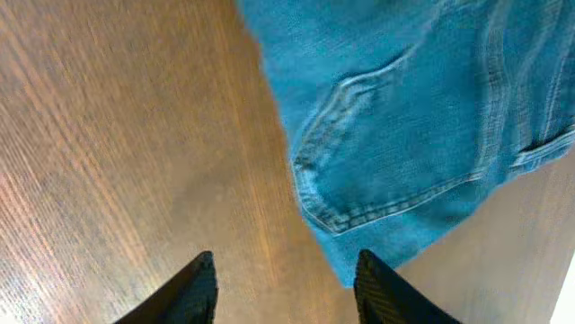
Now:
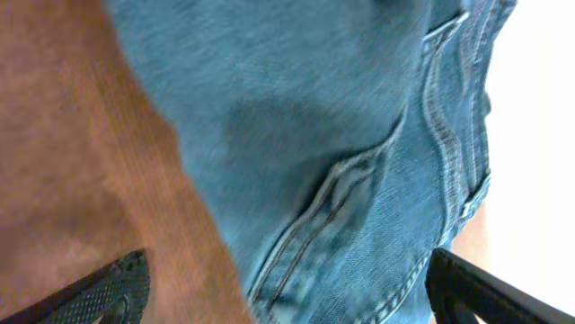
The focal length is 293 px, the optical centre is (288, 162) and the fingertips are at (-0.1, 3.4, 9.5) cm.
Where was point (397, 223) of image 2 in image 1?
[425, 147]
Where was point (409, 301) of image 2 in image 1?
[423, 211]
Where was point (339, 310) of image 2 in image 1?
[356, 194]
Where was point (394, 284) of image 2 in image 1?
[409, 192]
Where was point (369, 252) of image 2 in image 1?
[394, 162]
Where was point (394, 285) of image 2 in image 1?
[408, 193]
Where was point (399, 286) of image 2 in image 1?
[413, 195]
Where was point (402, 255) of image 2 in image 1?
[423, 173]
